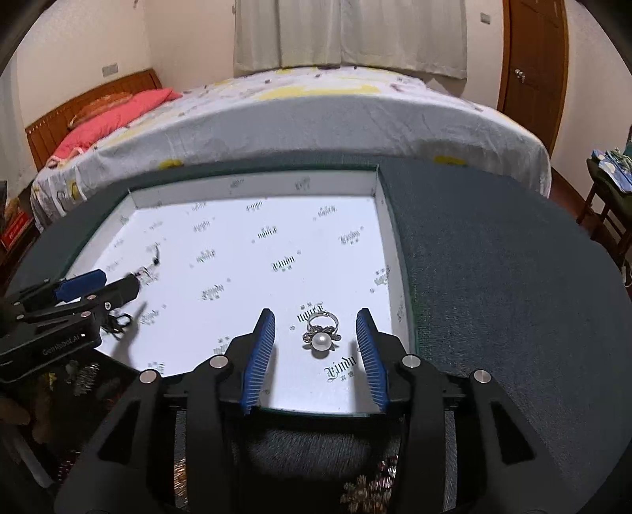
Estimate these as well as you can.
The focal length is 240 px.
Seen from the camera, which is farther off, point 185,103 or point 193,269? Point 185,103.
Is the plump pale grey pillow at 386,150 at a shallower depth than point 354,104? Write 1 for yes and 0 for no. Not in this picture.
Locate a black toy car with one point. No black toy car in this image.
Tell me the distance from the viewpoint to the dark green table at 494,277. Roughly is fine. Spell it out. One hundred sixty-seven millimetres.
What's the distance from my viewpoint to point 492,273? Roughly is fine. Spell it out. One hundred seventy-one millimetres.
